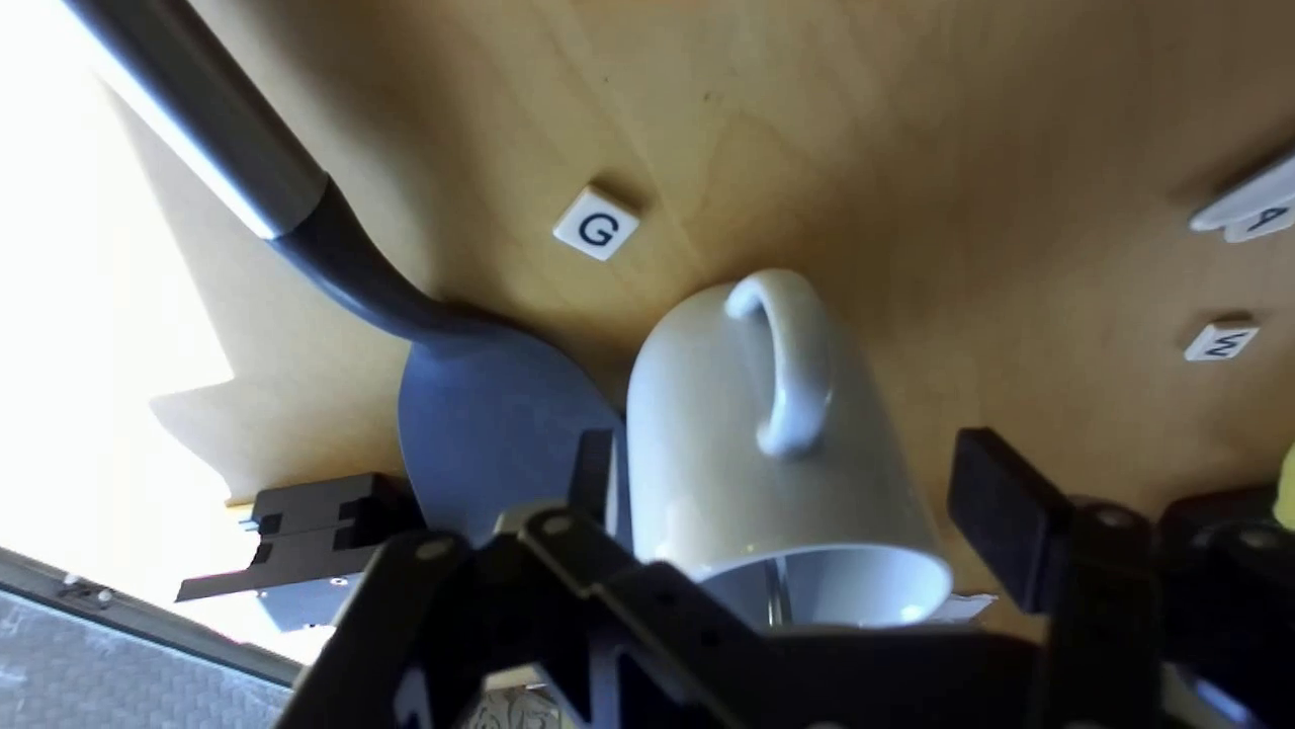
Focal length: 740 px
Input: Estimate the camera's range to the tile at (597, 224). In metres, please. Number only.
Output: 0.204
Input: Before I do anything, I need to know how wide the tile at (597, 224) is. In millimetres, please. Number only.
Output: 18
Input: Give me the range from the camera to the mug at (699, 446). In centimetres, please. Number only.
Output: 19.0
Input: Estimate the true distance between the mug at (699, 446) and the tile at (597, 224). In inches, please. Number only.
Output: 2.6
